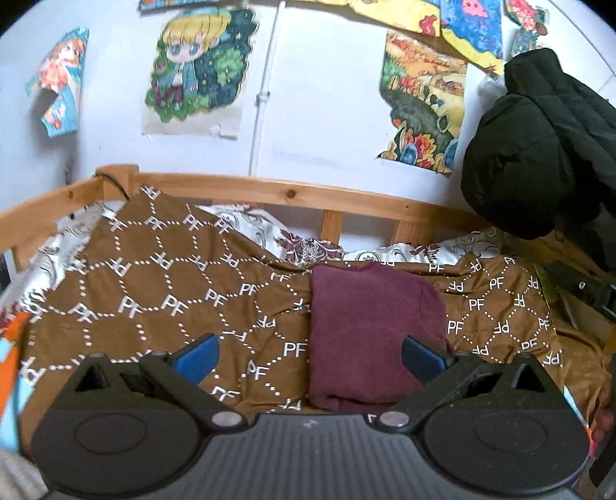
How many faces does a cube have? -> Six
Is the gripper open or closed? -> Open
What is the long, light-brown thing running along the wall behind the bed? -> A wooden rail
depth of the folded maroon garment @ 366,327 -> approx. 36.7 cm
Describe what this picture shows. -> A gripper with blue-tipped fingers faces a wooden-framed bed with a patterned brown cover and a piece of maroon cloth on it, with colourful pictures on the white wall behind.
